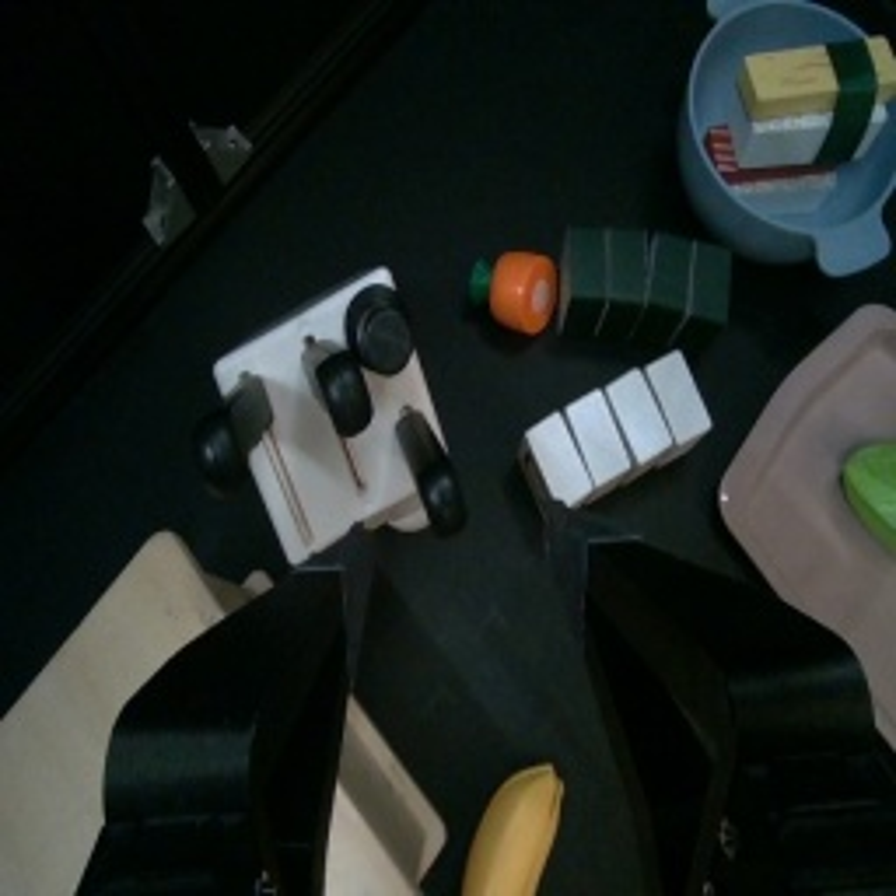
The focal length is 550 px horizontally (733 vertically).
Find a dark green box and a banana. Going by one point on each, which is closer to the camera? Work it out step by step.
Dark green box: at (645, 278), depth: about 30.3 cm
Banana: at (519, 834), depth: about 25.1 cm
Comparison: 25.1 < 30.3
Answer: banana
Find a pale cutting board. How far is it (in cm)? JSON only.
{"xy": [85, 715], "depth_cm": 18.9}
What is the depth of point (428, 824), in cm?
26.7
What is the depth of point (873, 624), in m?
0.288
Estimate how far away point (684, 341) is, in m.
0.317
